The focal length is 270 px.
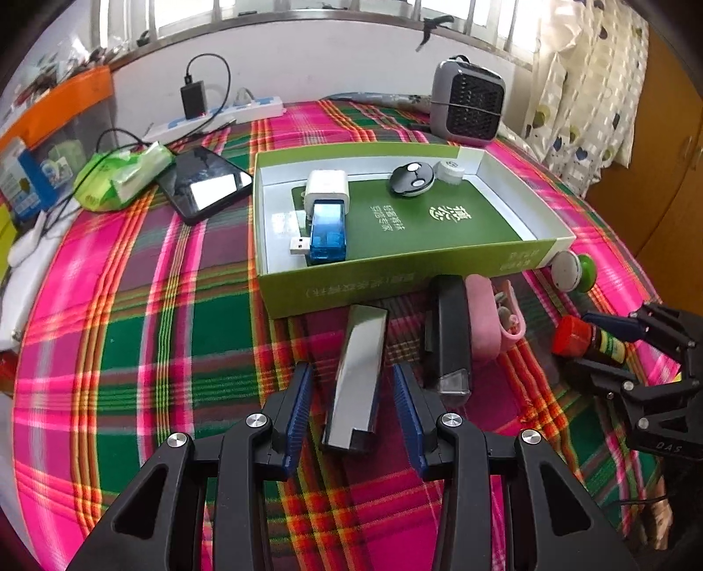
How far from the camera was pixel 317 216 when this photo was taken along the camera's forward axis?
169 millimetres

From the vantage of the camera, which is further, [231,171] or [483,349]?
[231,171]

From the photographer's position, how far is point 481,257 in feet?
0.475

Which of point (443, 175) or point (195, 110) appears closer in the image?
point (443, 175)

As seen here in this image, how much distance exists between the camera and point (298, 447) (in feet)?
0.255

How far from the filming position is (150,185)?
0.755ft

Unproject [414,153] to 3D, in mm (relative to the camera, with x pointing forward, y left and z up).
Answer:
(231, -62, 140)

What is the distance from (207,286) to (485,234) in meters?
0.212

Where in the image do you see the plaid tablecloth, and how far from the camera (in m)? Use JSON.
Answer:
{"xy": [132, 343], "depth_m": 0.125}

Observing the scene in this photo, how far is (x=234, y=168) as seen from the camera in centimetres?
22.7

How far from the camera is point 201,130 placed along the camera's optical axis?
0.328 meters

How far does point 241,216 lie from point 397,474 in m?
0.202

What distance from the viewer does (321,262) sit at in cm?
16.1

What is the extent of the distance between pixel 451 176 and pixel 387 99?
1.057 ft

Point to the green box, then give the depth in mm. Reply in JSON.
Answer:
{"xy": [396, 281], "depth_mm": 142}

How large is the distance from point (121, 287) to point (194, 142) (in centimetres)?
28.3

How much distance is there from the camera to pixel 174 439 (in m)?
0.061

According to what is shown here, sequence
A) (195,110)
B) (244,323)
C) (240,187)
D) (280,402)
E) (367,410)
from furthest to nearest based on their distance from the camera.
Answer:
(195,110)
(240,187)
(244,323)
(367,410)
(280,402)

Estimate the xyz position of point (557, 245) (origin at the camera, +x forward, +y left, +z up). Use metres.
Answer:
(0.161, -0.159, 0.041)
